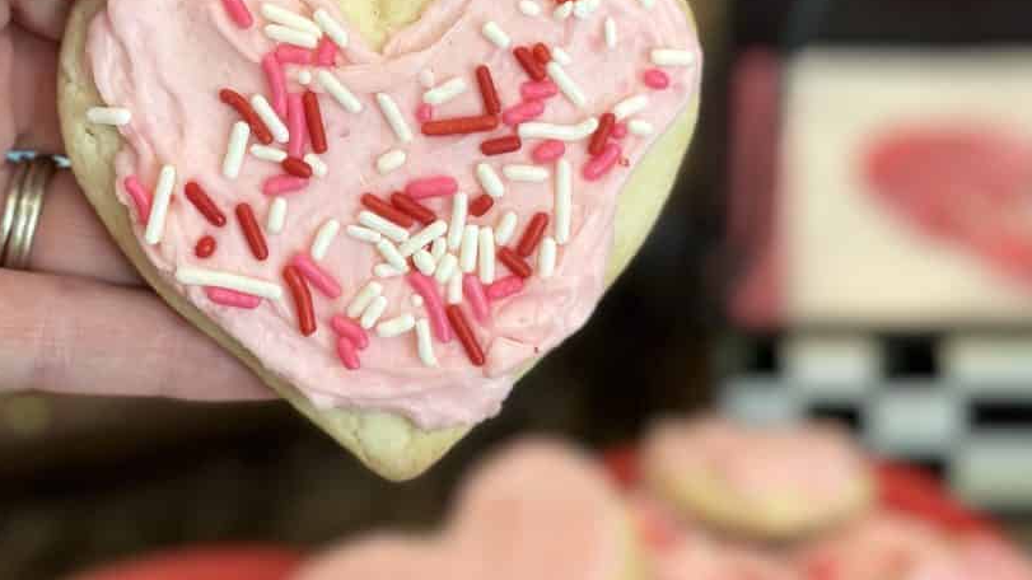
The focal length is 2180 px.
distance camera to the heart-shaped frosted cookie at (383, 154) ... 29 centimetres
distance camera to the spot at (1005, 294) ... 43 centimetres
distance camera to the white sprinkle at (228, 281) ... 29 centimetres
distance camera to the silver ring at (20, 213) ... 31 centimetres
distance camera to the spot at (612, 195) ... 29 centimetres
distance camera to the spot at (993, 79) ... 44 centimetres
